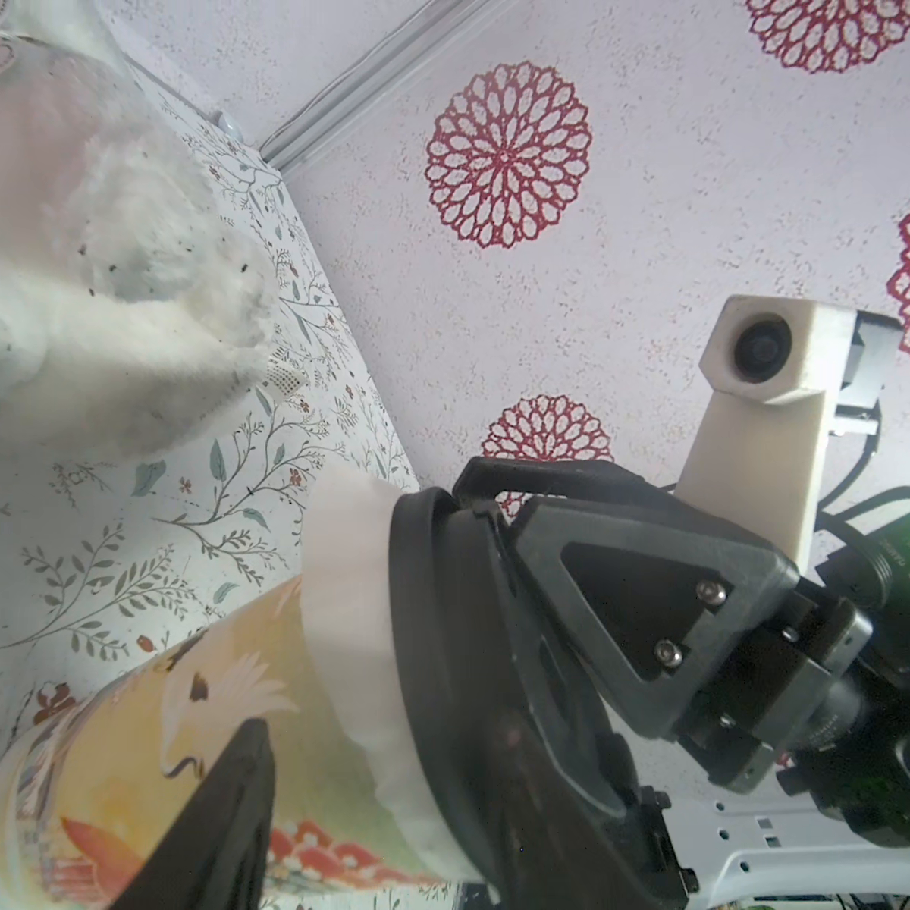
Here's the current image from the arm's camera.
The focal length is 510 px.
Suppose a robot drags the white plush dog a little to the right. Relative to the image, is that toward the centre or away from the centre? toward the centre
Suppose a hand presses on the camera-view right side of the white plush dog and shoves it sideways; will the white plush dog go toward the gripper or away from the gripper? away from the gripper
